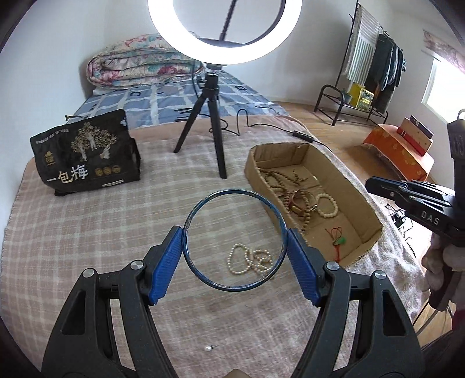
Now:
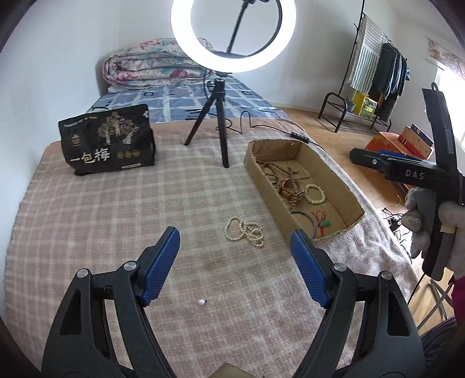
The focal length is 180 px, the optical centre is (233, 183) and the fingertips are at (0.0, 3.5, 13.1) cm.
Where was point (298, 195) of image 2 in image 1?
[311, 211]
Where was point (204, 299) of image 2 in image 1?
[209, 345]
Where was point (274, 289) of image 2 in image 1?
[287, 325]
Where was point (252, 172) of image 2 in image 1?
[255, 185]
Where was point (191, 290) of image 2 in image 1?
[193, 336]
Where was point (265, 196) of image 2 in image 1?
[272, 213]
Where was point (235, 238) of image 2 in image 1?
[241, 272]
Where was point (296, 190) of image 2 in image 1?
[308, 205]
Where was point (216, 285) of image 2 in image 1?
[223, 328]
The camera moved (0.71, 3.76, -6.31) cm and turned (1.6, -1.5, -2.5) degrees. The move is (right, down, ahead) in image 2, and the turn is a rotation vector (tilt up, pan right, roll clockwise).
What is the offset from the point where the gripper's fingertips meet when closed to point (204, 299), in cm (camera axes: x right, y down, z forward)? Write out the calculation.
In image 1: (209, 345)
Lens distortion: too large to triangulate
Depth by eye ≈ 20.7 cm
Right of the camera ≈ -4.0 cm
Down from the camera ≈ 16.0 cm
Offset = (right, down, depth) − fingertips = (-4.0, 16.0, 20.7) − (0.0, 3.5, 13.1) = (-4.0, 12.5, 7.6) cm
Between the fingers? no
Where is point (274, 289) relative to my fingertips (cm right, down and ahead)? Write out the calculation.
In image 1: (287, 325)
Lens distortion: too large to triangulate
Depth by eye ≈ 22.9 cm
Right of the camera ≈ 6.2 cm
Down from the camera ≈ 15.9 cm
Offset = (right, down, depth) − fingertips = (6.2, 15.9, 22.9) − (0.0, 3.5, 13.1) = (6.2, 12.4, 9.8) cm
Between the fingers? no
